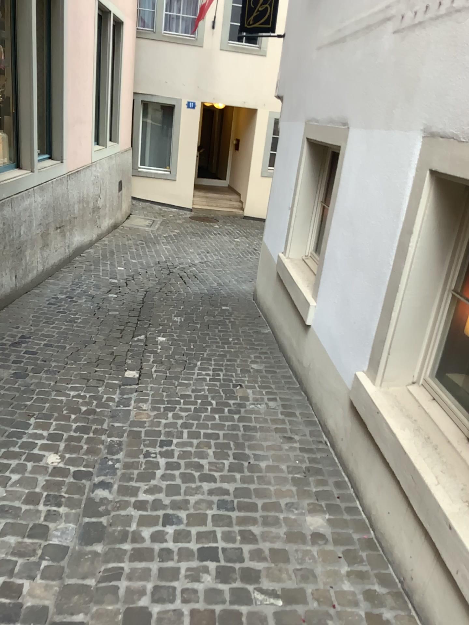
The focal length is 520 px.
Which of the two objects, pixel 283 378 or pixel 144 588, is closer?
pixel 144 588

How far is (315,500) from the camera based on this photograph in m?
2.50

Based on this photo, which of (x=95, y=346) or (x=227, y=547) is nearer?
(x=227, y=547)

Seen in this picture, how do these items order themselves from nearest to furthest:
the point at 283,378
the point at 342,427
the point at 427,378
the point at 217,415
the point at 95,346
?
1. the point at 427,378
2. the point at 342,427
3. the point at 217,415
4. the point at 283,378
5. the point at 95,346

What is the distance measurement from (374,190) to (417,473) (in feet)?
4.88

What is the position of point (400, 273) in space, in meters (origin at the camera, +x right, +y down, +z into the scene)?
(0.76, -0.15, 2.35)

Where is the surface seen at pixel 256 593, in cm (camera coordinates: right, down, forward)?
(9, 108, 194)

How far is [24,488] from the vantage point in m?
2.39

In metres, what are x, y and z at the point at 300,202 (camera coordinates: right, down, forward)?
(0.62, -0.96, 4.81)

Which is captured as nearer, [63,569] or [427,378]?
[63,569]

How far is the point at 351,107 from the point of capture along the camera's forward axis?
3201 mm

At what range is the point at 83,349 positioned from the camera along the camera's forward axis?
13.6 feet

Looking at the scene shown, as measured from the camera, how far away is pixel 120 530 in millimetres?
2211

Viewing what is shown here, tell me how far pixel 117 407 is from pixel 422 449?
1912 mm

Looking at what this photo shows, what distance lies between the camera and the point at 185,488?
2525 millimetres

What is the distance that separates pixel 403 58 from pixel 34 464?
8.75ft

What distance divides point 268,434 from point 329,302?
0.92m

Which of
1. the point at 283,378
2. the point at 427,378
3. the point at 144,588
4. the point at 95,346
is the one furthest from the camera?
the point at 95,346

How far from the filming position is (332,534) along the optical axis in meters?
2.28

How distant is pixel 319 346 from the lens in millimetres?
3424

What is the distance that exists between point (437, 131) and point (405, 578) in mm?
1764

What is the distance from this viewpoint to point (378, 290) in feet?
8.41

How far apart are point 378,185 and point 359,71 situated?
89cm
